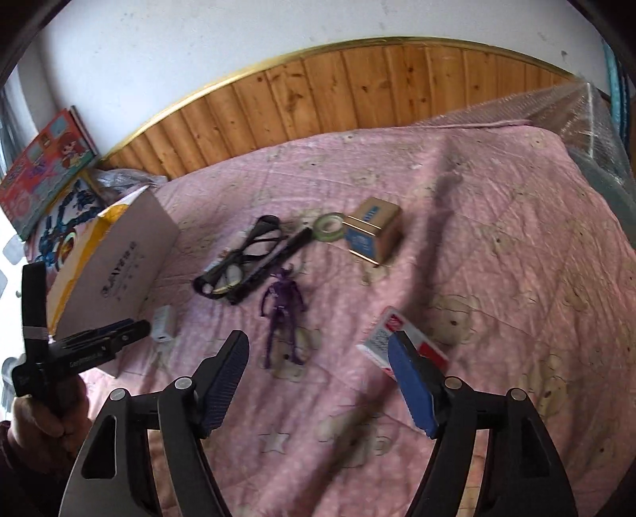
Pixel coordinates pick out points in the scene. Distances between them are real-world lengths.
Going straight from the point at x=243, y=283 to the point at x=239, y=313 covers 4 cm.
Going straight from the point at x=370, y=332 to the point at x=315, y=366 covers 7 cm.
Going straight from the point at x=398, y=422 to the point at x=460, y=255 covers 18 cm.
